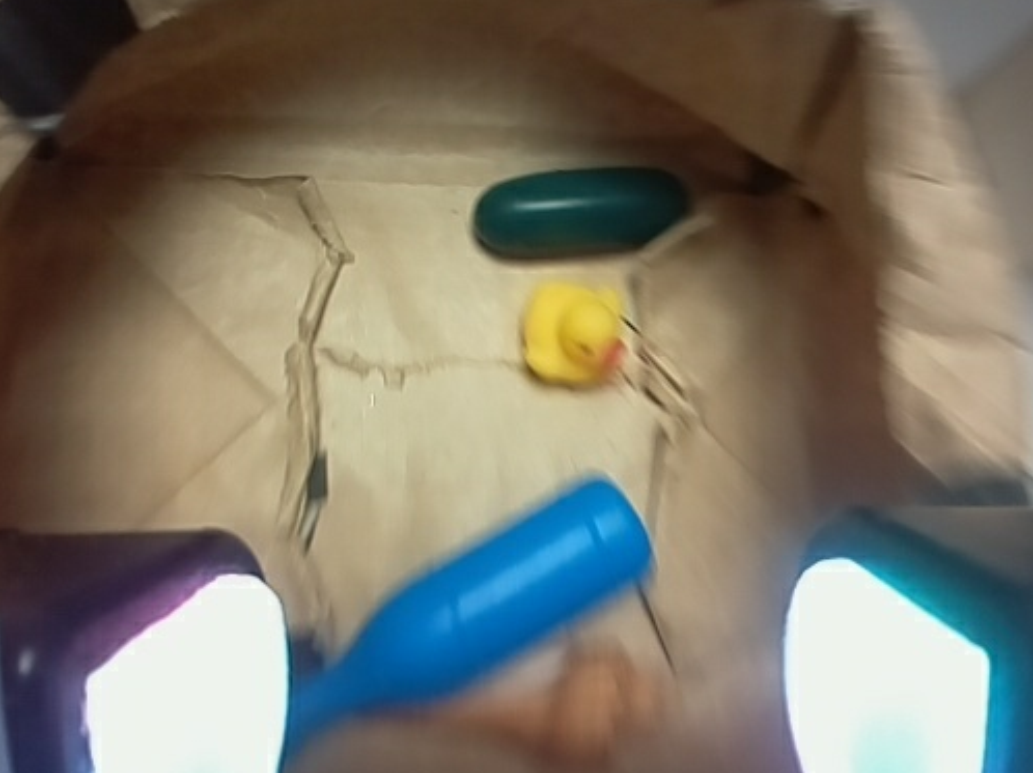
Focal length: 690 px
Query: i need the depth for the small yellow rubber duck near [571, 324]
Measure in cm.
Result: It's about 20.9 centimetres away.
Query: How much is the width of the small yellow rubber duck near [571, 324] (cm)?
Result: It measures about 3.1 centimetres.
